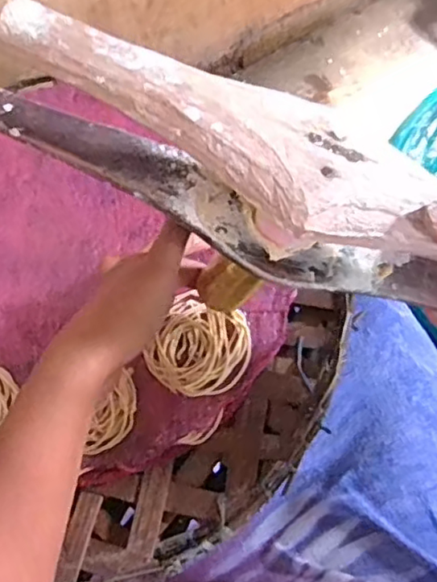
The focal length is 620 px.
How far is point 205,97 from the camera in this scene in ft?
0.878

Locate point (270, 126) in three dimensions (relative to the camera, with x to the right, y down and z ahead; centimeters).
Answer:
(2.2, -6.9, 27.2)

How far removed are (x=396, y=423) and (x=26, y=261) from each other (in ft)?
1.067

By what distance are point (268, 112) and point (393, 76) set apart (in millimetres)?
783

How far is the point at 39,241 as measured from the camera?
0.485m

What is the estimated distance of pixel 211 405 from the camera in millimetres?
419

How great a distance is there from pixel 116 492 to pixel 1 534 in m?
0.120

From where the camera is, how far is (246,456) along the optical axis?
1.328 feet

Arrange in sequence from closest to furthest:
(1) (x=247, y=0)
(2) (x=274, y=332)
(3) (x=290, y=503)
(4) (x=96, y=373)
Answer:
(4) (x=96, y=373) < (2) (x=274, y=332) < (3) (x=290, y=503) < (1) (x=247, y=0)

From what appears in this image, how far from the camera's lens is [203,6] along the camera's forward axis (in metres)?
0.848

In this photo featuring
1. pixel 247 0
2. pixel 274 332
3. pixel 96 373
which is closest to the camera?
pixel 96 373

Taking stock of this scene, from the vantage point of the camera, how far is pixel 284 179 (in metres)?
0.269

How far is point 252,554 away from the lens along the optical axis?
489mm

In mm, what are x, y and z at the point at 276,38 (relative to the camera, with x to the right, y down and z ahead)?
(86, -376, 970)

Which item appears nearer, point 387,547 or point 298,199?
point 298,199

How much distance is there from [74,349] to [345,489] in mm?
278

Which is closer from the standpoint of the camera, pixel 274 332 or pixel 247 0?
pixel 274 332

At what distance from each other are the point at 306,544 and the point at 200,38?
685 millimetres

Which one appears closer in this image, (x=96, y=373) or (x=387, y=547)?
(x=96, y=373)

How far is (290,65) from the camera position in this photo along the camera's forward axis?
3.250 feet

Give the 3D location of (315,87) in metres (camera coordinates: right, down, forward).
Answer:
(0.146, -0.303, 0.968)

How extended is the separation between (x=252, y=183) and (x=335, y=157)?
0.130 ft

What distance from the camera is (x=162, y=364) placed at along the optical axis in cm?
42.8
